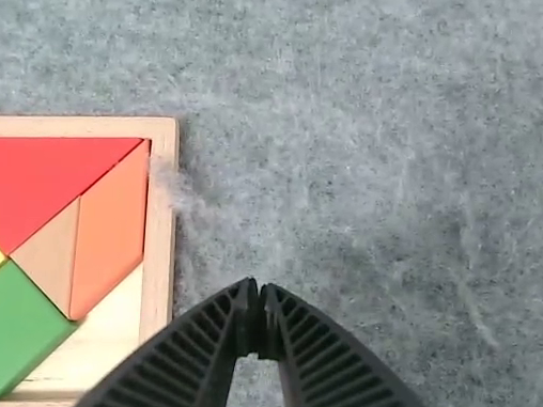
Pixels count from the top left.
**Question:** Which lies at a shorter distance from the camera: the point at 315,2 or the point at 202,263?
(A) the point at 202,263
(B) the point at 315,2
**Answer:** A

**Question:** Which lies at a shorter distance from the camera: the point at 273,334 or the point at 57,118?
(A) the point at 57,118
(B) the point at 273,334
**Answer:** B

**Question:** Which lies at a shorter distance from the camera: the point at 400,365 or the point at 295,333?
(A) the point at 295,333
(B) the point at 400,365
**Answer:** A

